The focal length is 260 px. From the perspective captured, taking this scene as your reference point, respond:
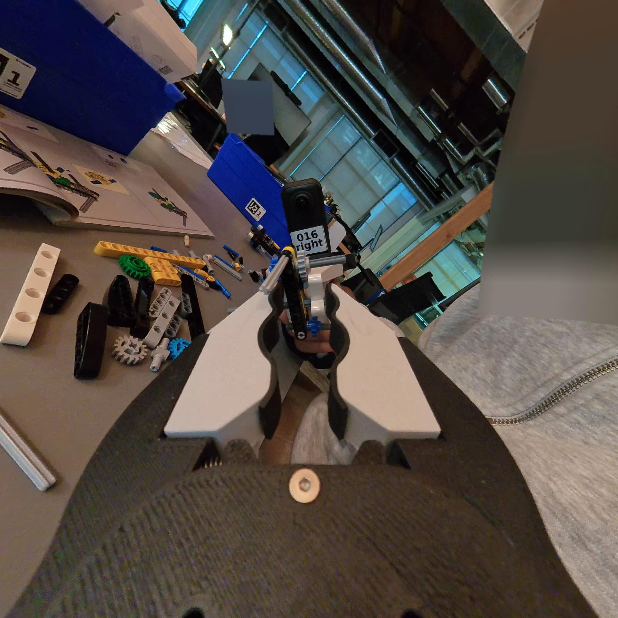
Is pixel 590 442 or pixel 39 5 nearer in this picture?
pixel 590 442

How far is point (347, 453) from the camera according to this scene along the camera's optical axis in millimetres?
216

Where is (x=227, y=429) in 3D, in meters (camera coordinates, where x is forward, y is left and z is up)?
(0.064, 0.020, -0.030)

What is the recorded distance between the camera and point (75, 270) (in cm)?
16.1

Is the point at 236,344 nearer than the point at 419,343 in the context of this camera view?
Yes

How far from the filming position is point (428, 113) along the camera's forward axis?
150.97 inches

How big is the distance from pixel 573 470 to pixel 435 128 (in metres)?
4.965

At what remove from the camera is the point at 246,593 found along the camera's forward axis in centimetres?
3.8

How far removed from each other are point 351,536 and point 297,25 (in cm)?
721.3

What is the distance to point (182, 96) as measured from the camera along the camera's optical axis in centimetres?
30.1

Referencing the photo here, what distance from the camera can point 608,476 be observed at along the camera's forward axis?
0.432ft

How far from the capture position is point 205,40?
4.875 m

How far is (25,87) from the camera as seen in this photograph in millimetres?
206

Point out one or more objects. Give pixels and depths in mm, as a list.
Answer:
- yellow beam [144,252]: 212 mm
- grey gear [302,264]: 146 mm
- grey table [50,401]: 109 mm
- small blue gear [314,324]: 161 mm
- open instruction booklet [110,197]: 233 mm
- white beam [32,294]: 128 mm

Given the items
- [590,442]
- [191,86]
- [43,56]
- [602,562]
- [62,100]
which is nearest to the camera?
[602,562]

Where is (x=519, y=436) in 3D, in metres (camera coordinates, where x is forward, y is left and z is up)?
(0.172, -0.140, -0.085)

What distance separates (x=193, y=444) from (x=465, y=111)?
4984mm

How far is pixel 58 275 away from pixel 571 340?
1.112 ft
